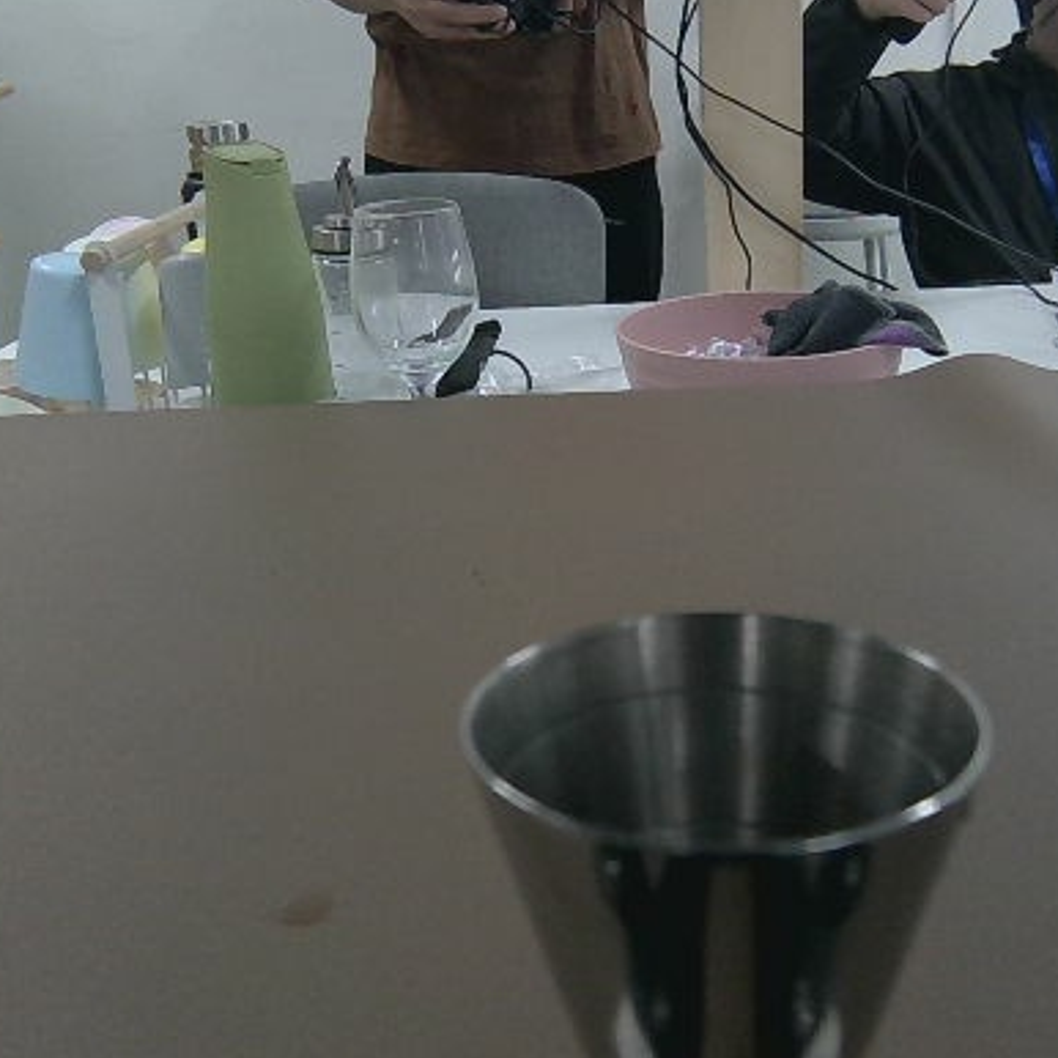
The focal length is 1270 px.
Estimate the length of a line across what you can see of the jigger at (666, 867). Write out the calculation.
Physical size: about 4.4 cm
Opposite edges: (511, 867), (938, 867)
Apparent size = 938 - 511 = 427 px
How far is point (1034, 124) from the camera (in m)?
1.54
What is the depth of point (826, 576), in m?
0.46
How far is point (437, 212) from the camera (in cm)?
74.2
